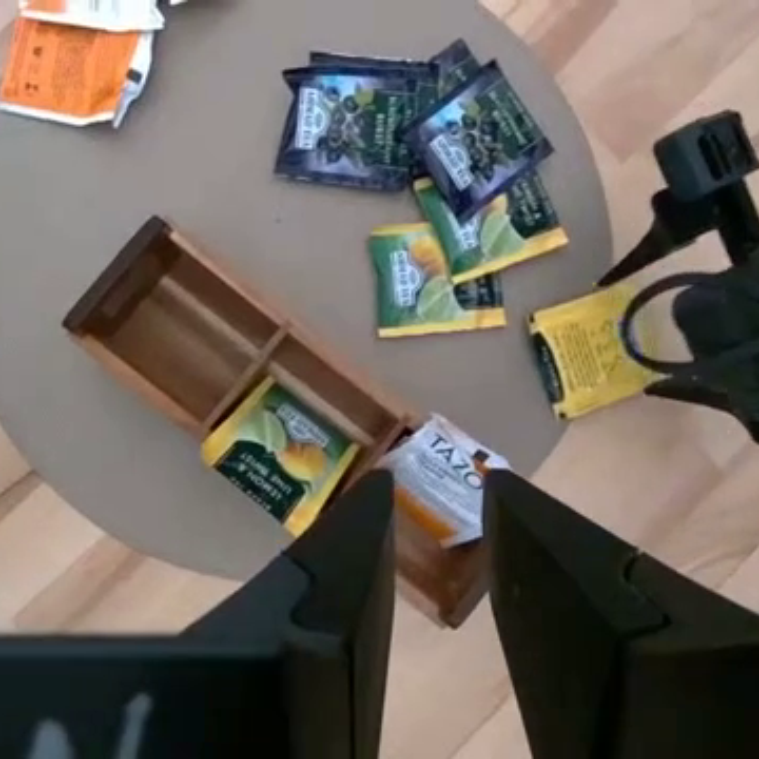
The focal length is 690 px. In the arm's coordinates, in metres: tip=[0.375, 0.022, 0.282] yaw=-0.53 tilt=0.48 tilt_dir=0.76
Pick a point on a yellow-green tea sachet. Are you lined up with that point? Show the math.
Yellow-green tea sachet: at (426, 306)
Where the gripper would land: (328, 475)
Offset right in the image ≈ 0.056 m
Offset up in the image ≈ 0.096 m
Image right, in the arm's axes = (cos(yaw), sin(yaw)) = (cos(-0.53), sin(-0.53)) = (0.863, -0.506)
Image up, in the arm's axes = (-sin(yaw), cos(yaw)) = (0.506, 0.863)
Move = offset right × image right + offset up × image up = 0.056 × (0.863, -0.506) + 0.096 × (0.506, 0.863) = (0.097, 0.055) m
Target = tip + move = (0.375, 0.022) + (0.097, 0.055) = (0.472, 0.077) m
Distance to move = √(0.097² + 0.055²) = 0.112 m
Lined up (within 0.02 m)? 0.112 ≥ 0.02, so no
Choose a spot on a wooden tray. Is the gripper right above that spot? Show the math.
Wooden tray: at (184, 334)
Where the gripper would land: (328, 475)
Offset right in the image ≈ -0.080 m
Offset up in the image ≈ 0.078 m
Image right, in the arm's axes = (cos(yaw), sin(yaw)) = (cos(-0.53), sin(-0.53)) = (0.863, -0.506)
Image up, in the arm's axes = (-sin(yaw), cos(yaw)) = (0.506, 0.863)
Move = offset right × image right + offset up × image up = -0.080 × (0.863, -0.506) + 0.078 × (0.506, 0.863) = (-0.030, 0.108) m
Target = tip + move = (0.375, 0.022) + (-0.030, 0.108) = (0.345, 0.130) m
Distance to move = √((-0.030)² + 0.108²) = 0.112 m
Lined up (within 0.02 m)? 0.112 ≥ 0.02, so no
